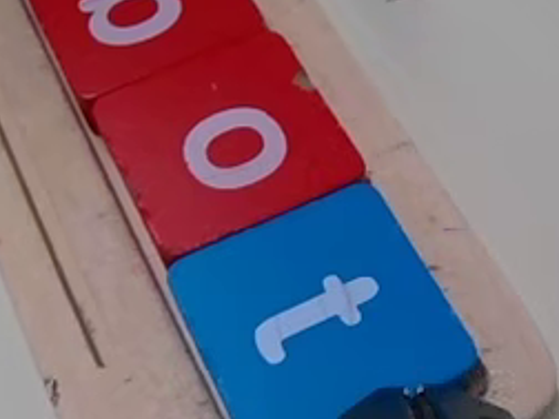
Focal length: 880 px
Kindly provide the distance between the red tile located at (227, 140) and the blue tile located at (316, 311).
Approximately 3.0 cm
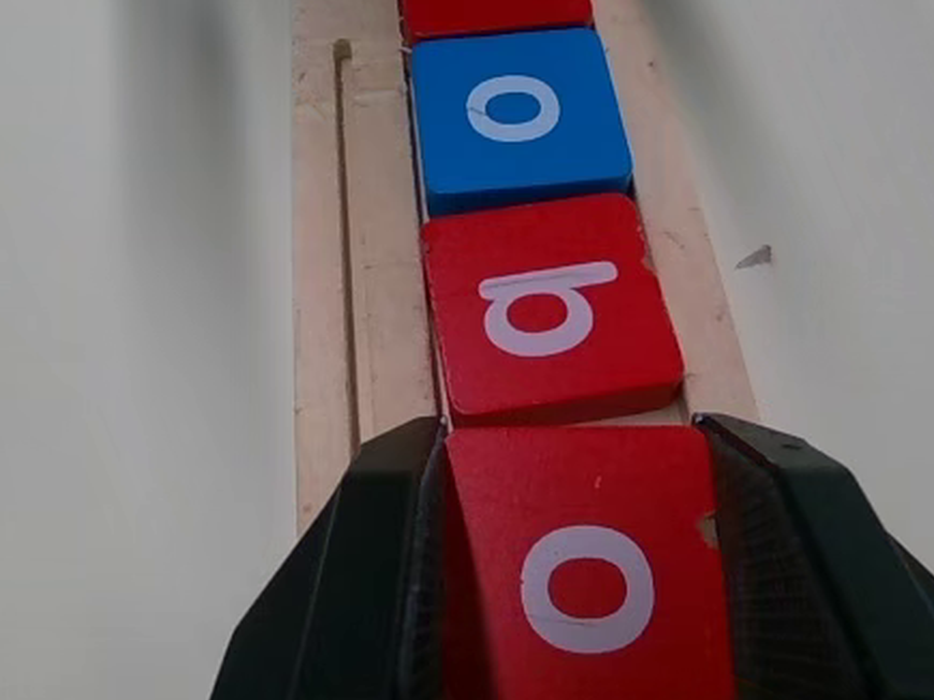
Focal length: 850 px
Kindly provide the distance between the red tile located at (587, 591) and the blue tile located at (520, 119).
Approximately 6.7 cm
